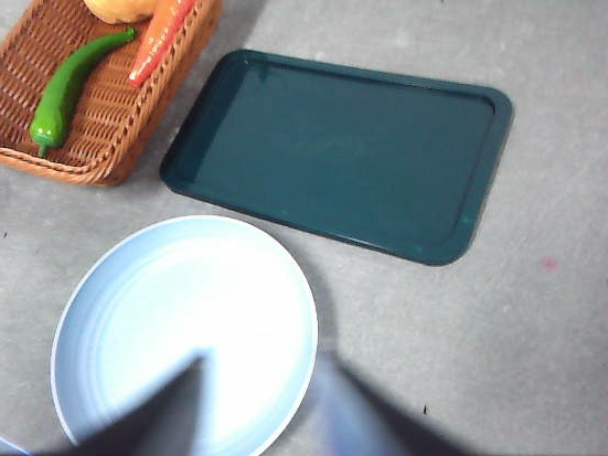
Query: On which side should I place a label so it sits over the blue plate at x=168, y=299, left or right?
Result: left
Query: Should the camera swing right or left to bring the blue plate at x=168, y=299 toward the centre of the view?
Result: left
